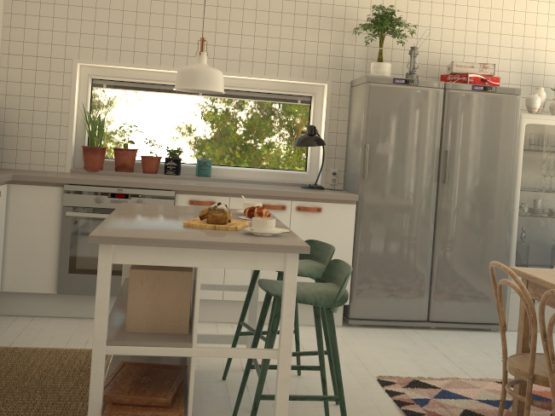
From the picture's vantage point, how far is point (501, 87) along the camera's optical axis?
5300mm

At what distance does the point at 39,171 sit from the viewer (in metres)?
5.33

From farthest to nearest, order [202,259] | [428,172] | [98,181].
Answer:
[428,172] > [98,181] > [202,259]

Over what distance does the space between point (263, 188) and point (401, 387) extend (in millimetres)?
1708

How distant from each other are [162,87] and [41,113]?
0.89m

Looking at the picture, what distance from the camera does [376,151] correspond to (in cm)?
522

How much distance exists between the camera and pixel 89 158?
547 centimetres

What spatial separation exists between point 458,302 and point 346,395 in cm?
181

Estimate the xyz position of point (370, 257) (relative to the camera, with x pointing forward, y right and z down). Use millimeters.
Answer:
(5278, 648, 340)

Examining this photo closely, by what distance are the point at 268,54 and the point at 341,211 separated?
1339mm

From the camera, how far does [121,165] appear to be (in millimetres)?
5522

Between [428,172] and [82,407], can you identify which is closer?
[82,407]

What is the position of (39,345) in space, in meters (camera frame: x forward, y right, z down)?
(4.40, -1.35, 0.78)

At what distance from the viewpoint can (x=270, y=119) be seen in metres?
5.81

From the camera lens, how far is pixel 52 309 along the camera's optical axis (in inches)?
199

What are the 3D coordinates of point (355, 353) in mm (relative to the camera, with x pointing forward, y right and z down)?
(4659, 479, 882)

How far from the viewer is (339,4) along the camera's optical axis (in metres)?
5.61

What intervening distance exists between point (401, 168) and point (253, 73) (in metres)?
1.31

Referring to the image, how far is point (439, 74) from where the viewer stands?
18.9 feet

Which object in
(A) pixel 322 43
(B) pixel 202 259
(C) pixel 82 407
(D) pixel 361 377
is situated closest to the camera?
(B) pixel 202 259

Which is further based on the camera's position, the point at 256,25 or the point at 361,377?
the point at 256,25

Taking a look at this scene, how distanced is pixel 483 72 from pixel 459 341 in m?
1.90
